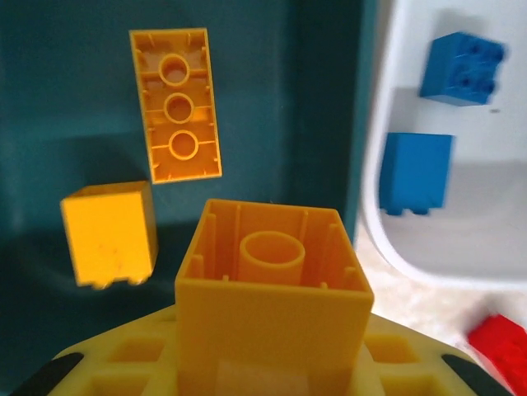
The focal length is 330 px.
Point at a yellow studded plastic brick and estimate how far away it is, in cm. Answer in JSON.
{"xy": [275, 296], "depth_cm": 5.3}
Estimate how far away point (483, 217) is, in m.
0.216
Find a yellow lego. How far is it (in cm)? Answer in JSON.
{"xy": [170, 58], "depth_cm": 13.6}
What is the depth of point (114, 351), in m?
0.063
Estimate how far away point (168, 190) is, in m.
0.171
